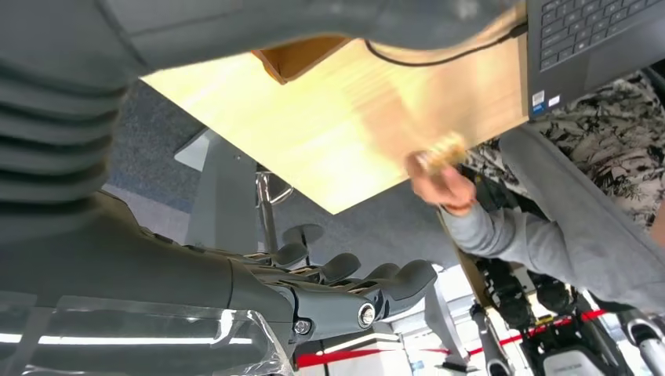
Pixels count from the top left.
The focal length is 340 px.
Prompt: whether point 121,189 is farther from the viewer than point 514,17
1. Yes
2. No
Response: 1

